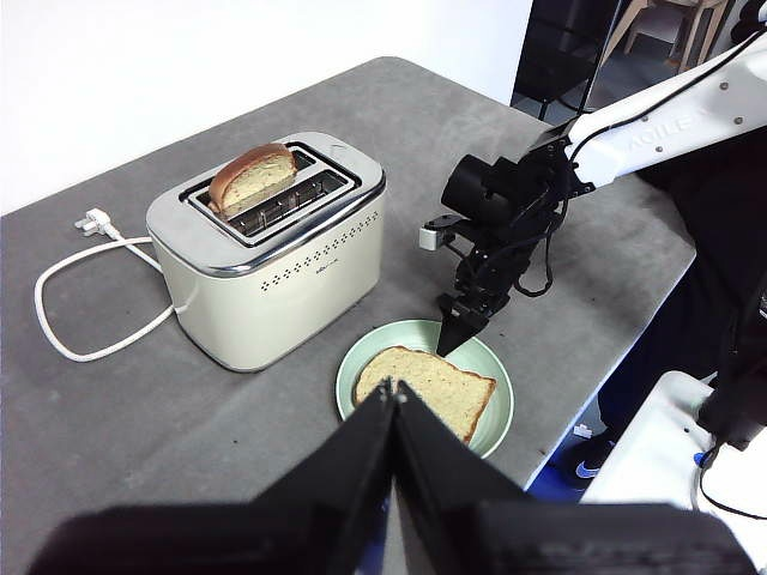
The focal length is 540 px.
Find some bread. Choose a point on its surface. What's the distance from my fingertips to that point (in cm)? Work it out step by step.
Where the fingertips would meet: at (392, 397), depth ≈ 13.3 cm
Bread: at (457, 394), depth ≈ 61.2 cm
Ahead = object depth - fingertip depth = 61.2 - 13.3 = 47.9 cm
Right of the fingertips ≈ 7.3 cm
Down from the fingertips ≈ 9.3 cm
Distance = √(ahead² + right² + down²) = √(47.9² + 7.3² + 9.3²) = 49.3 cm
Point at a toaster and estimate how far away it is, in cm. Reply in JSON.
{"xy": [259, 278], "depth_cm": 51.9}
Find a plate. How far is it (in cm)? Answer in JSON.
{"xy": [416, 334], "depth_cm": 67.9}
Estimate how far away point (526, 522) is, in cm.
5.4
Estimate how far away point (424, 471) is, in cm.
8.7
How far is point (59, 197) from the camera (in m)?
0.82
